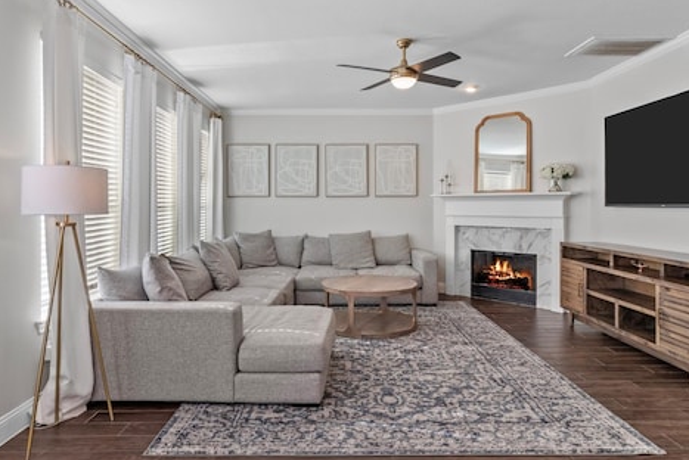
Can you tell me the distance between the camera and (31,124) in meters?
2.67

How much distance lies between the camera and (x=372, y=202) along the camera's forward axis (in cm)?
681

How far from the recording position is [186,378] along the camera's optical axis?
2.94m

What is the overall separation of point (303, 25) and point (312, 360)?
2.53 metres

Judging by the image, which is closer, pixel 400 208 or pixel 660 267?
pixel 660 267

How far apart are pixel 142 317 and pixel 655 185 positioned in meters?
4.44

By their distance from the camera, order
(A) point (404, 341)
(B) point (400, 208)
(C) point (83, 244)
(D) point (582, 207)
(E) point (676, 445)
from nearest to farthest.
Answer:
(E) point (676, 445) < (C) point (83, 244) < (A) point (404, 341) < (D) point (582, 207) < (B) point (400, 208)

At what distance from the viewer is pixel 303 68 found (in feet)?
15.3

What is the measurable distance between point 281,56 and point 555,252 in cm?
396

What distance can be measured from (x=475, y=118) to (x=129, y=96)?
14.6ft

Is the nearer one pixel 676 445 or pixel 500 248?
pixel 676 445

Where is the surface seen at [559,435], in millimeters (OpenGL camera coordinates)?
(1185, -1129, -2580)

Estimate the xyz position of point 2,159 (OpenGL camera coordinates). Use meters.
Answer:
(-1.86, 0.38, -2.45)

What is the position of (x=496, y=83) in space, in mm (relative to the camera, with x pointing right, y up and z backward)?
(1771, 1718, -5314)

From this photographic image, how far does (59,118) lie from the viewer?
8.81 feet

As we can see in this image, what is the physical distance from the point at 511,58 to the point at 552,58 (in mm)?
407

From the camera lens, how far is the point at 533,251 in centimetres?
592

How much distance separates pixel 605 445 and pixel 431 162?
479 centimetres

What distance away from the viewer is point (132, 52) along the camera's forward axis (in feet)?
12.1

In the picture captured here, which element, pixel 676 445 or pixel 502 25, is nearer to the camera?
pixel 676 445

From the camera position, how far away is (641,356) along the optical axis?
13.1ft

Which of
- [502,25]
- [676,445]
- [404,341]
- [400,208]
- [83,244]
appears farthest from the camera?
[400,208]

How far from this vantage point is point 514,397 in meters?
3.08
